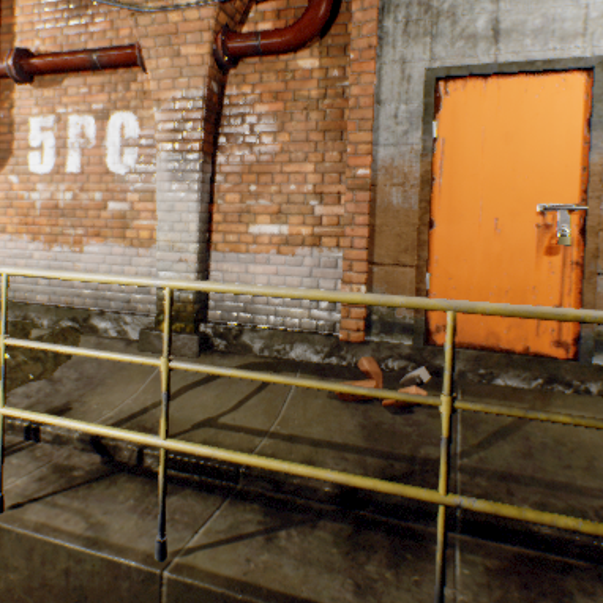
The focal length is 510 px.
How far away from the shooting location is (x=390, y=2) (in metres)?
3.90

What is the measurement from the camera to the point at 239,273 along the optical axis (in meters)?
4.65

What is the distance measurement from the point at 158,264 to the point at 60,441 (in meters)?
1.74

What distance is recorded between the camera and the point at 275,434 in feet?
12.0

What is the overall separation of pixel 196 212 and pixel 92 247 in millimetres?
1370

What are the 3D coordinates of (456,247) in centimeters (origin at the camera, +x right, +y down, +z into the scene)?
(121, -45, 403)

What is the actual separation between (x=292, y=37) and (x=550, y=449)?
3.63 meters

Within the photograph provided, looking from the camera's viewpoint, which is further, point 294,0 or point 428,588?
point 294,0

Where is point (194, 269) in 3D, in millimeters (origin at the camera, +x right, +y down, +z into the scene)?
(-986, -314, 4567)

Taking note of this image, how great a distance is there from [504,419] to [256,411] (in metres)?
1.77

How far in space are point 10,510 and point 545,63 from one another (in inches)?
177

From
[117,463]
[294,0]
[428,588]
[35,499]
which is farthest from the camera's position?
[294,0]

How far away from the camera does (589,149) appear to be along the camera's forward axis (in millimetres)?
3636

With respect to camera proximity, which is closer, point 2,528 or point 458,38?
point 2,528

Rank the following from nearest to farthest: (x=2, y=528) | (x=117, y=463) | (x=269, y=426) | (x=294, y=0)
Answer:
(x=2, y=528)
(x=117, y=463)
(x=269, y=426)
(x=294, y=0)

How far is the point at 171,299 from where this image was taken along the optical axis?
2.34 meters

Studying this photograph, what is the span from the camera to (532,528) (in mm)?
2782

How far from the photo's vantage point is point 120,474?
3275mm

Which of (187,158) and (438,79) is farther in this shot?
(187,158)

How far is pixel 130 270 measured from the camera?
4983mm

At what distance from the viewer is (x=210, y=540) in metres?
2.67

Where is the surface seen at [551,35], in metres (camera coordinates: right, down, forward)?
(1.84, -1.97, 3.62)

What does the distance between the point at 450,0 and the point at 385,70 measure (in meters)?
0.70
